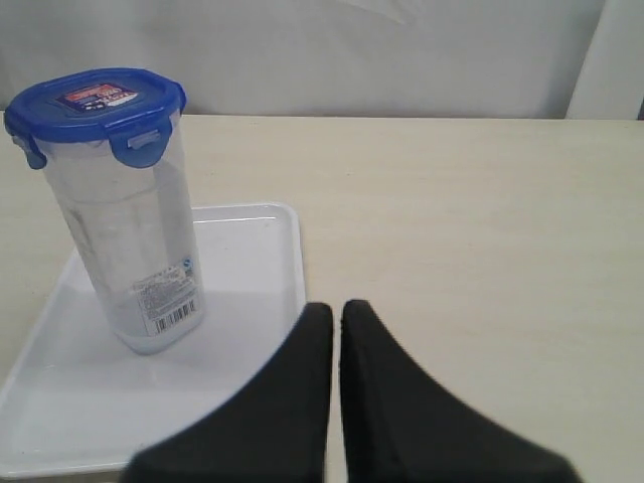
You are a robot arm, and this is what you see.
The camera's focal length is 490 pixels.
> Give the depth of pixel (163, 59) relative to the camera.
27 inches
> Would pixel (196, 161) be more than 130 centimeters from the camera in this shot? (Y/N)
N
